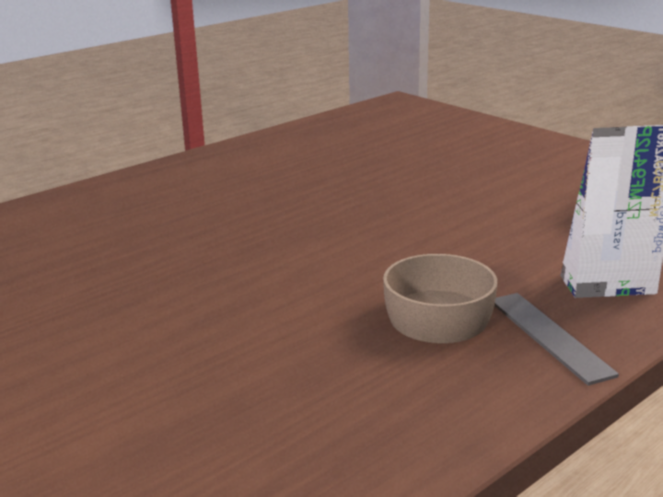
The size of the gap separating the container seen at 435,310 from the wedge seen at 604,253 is 7 cm.
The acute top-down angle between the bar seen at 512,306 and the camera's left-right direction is 68°.
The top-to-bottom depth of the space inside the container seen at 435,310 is 3 cm.
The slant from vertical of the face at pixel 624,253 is 0°.
